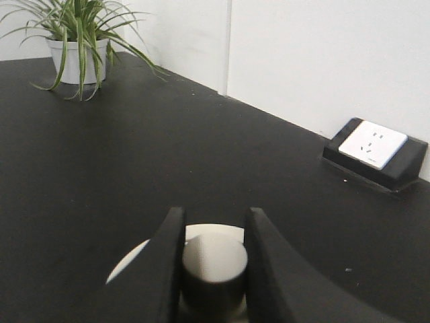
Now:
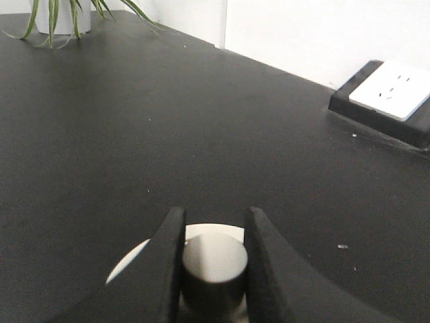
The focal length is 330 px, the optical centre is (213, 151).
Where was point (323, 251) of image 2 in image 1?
[337, 272]
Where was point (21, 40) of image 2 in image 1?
[49, 91]
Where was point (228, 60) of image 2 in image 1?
[234, 108]
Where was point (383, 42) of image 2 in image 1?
[361, 105]
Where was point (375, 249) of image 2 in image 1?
[369, 269]
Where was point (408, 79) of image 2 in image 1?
[381, 136]
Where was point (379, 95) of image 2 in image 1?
[361, 148]
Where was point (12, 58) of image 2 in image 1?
[52, 112]
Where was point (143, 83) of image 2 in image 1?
[172, 135]
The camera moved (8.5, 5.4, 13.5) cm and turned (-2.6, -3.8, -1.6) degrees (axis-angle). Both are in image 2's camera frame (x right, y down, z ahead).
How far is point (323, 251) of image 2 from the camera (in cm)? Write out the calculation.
Match in image 1: (337, 272)
Lens distortion: small
Without the rotation = (337, 272) rotated by (2.6, 3.8, 1.6) degrees = (357, 262)
Disparity in x = 357 - 323 = 34 px
Pixels from centre = 357 - 213 = 144 px
Depth = (focal length * move right - pixels from centre * move ahead) / disparity = (330 * 8.5 - 144 * 13.5) / 34 = (2805 - 1944) / 34 = 861 / 34 = 25.3 cm
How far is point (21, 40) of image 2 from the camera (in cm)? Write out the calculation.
Match in image 1: (49, 91)
Lens distortion: small
Without the rotation = (49, 91) rotated by (2.6, 3.8, 1.6) degrees = (76, 73)
Disparity in x = 76 - 21 = 55 px
Pixels from centre = 76 - 213 = -137 px
Depth = (focal length * move right - pixels from centre * move ahead) / disparity = (330 * 8.5 - (-137) * 13.5) / 55 = (2805 - (-1849.5)) / 55 = 4654.5 / 55 = 84.6 cm
